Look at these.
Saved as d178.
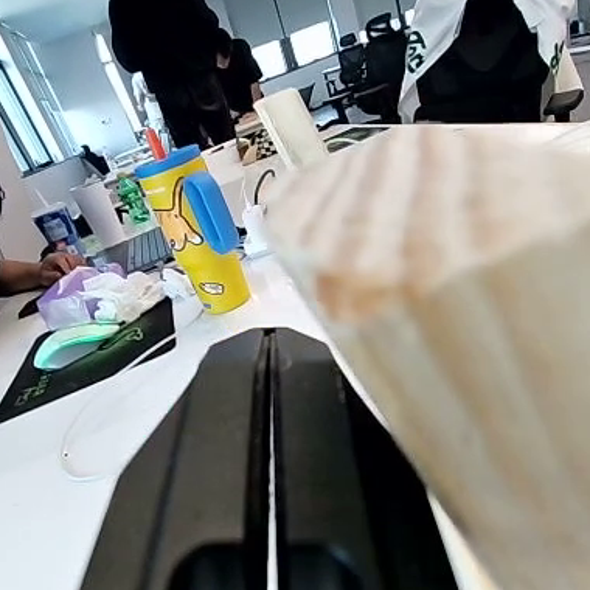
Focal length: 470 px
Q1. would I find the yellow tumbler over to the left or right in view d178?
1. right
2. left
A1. 2

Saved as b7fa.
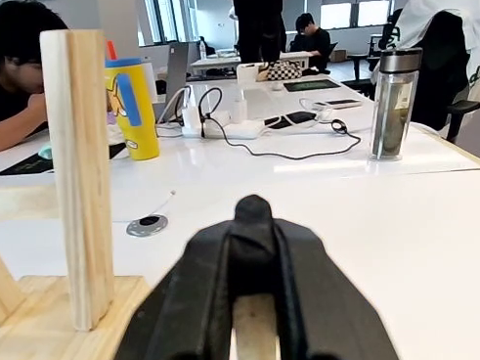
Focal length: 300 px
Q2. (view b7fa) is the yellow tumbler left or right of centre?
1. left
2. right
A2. 1

